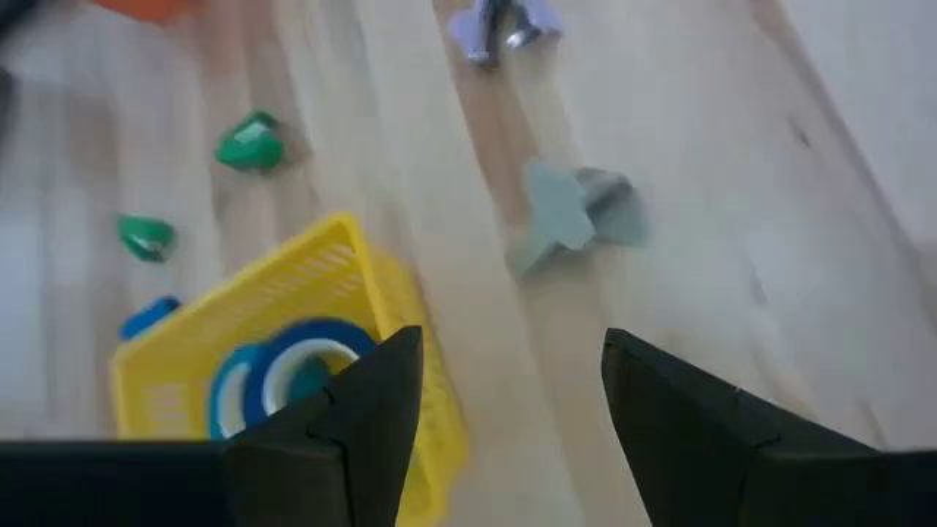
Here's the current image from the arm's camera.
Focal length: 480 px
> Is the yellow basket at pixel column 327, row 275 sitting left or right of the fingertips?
left
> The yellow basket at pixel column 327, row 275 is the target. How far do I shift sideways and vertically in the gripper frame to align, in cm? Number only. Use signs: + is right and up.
(-7.4, -2.3)
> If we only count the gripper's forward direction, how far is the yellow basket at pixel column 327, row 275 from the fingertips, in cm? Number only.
10.1
